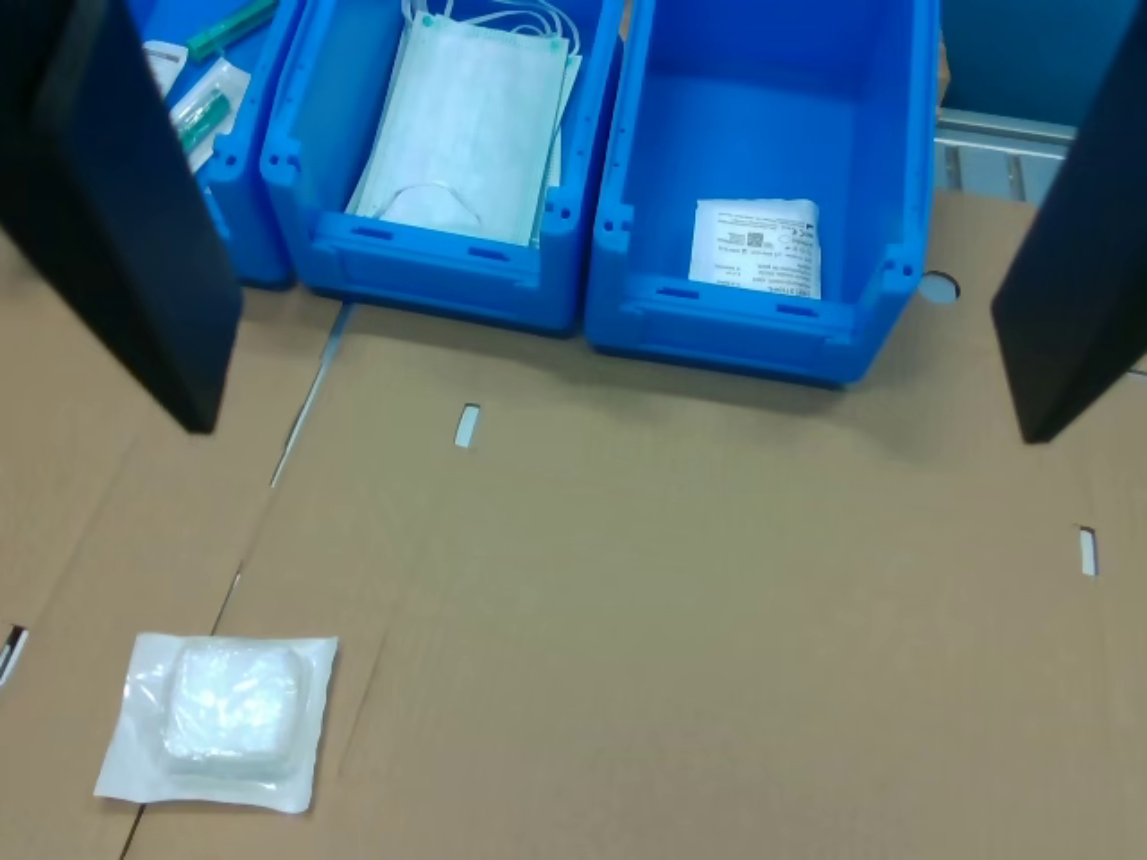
Operator: Is the white printed packet at pixel (221, 715) too wide for the robot's fingers, which open to 200 millimetres?
a. No
b. Yes
Robot: a
Operator: Which is it in the photo: is the bin at pixel (775, 99) to the left or to the right of the white printed packet at pixel (221, 715)?
a. left
b. right
Robot: b
Operator: Across the image, toward the white printed packet at pixel (221, 715), which way does the brown cardboard at pixel (699, 613) need to go? Left or right?
a. left
b. right
Robot: a
Operator: If the robot picked up the white printed packet at pixel (221, 715) and carried it to the bin at pixel (775, 99), would that object end up farther from the camera or closer to it than where it started?
a. closer
b. farther
Robot: b
Operator: In the picture, does the path from the bin at pixel (775, 99) to the white printed packet at pixel (221, 715) go down or up?
a. down
b. up
Robot: a
